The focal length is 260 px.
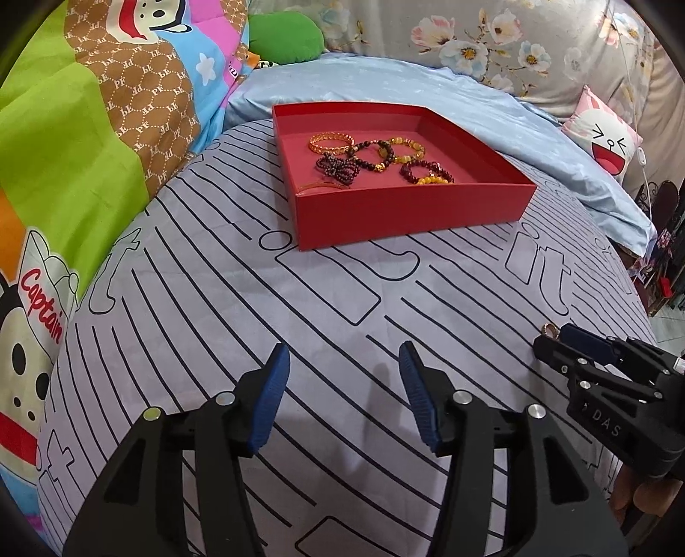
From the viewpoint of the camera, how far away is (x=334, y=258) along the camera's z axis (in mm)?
188

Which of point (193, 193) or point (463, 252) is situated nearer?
point (463, 252)

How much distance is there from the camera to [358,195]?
6.39 inches

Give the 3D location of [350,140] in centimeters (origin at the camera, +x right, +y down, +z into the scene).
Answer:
(1.1, -17.9, 30.8)

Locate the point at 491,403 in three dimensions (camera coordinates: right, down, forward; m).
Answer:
(0.091, 0.076, 0.129)

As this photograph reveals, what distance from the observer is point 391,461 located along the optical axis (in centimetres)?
11.0

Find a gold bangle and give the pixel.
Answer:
[331,142]

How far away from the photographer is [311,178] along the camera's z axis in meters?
0.25

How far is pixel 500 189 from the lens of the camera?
0.19m

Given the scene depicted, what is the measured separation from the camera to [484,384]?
0.449 ft

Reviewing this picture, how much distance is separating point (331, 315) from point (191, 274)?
10.7 centimetres

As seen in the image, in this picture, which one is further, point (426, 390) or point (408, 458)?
point (408, 458)

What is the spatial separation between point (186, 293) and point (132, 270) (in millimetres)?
67

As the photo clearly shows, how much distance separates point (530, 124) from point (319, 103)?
73.1cm

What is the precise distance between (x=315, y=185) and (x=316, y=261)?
9.7 centimetres

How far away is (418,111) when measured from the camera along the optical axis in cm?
34.4

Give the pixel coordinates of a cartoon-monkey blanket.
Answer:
(64, 149)

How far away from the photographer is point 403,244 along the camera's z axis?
0.20 metres

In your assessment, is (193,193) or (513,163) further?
(513,163)
